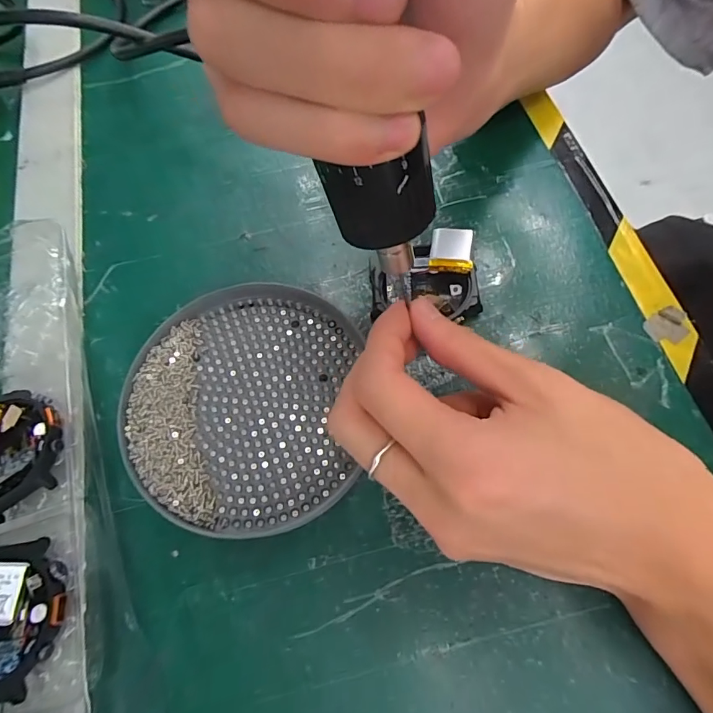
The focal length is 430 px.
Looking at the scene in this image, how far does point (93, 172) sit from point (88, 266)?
0.072 m

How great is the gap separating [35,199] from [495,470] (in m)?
0.303

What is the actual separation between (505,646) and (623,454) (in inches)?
3.60

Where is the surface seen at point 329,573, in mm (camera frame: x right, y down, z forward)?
(-11, 90, 179)

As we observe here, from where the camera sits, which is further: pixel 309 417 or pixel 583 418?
pixel 309 417

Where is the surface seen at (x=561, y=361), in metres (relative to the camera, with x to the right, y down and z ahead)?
(0.099, 0.002, 0.210)

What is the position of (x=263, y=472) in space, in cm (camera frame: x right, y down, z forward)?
(-4.0, 5.0, 19.0)

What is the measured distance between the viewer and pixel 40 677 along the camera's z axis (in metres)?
0.168

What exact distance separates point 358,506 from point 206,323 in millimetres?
116

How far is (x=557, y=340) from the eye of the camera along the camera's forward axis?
8.45 inches

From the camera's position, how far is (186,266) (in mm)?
243

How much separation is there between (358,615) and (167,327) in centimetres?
15.4

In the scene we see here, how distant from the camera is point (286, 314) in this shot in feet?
0.715

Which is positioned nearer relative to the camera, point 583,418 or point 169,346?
point 583,418

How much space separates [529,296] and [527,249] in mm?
29

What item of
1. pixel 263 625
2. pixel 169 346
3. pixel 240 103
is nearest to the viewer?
pixel 240 103

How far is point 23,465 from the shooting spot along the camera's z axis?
0.181 m

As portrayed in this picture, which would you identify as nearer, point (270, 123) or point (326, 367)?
point (270, 123)

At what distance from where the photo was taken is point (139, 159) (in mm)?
276

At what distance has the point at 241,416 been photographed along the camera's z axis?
199mm

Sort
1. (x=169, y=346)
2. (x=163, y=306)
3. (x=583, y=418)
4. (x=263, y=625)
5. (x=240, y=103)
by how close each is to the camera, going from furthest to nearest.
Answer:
(x=163, y=306) → (x=169, y=346) → (x=263, y=625) → (x=583, y=418) → (x=240, y=103)

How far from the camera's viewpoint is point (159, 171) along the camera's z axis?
271 millimetres

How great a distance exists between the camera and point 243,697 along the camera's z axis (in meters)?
0.169
